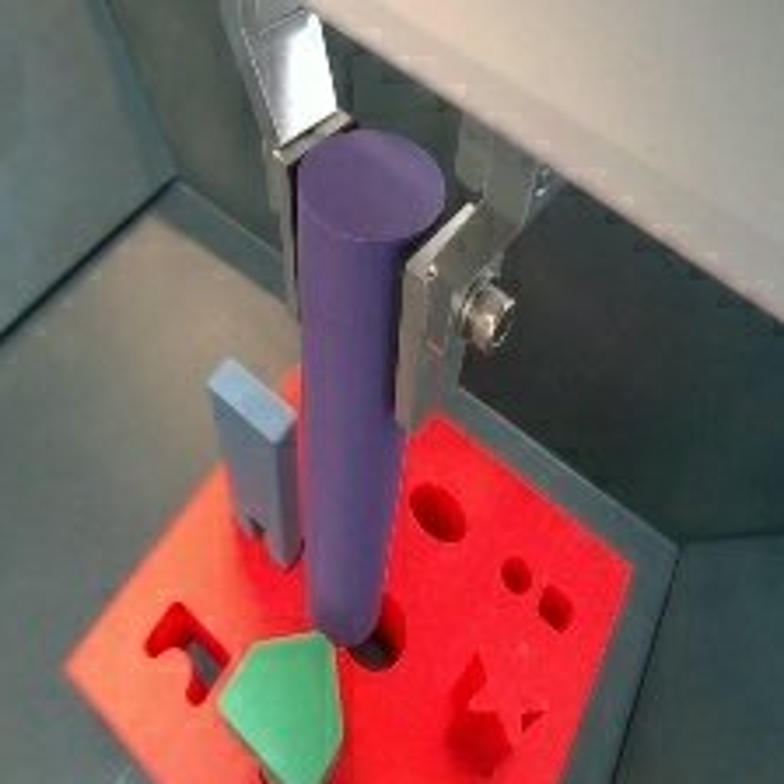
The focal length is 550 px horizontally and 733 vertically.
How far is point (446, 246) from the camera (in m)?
0.11
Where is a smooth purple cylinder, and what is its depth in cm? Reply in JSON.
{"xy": [365, 197], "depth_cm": 11.6}
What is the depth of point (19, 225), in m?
0.44
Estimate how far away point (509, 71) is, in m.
0.07
